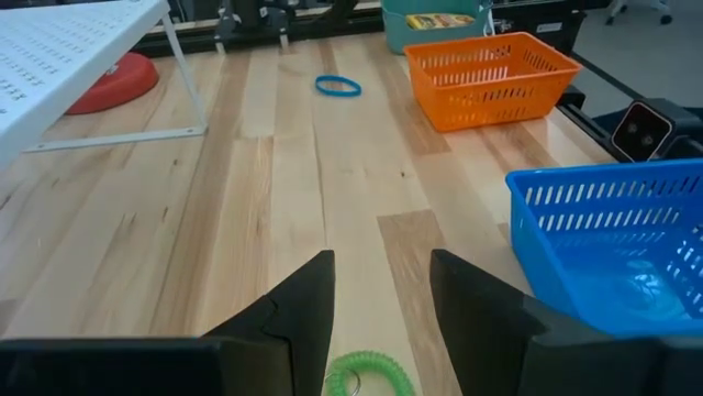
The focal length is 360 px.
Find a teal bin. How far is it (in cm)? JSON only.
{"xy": [401, 36], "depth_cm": 51.5}
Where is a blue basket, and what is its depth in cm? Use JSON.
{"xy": [606, 219], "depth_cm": 25.2}
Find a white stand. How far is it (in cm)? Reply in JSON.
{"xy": [64, 42], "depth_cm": 24.1}
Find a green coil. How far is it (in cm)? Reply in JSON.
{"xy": [359, 362], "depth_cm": 20.2}
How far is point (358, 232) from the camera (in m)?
0.280
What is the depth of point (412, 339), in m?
0.214
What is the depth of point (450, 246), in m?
0.265
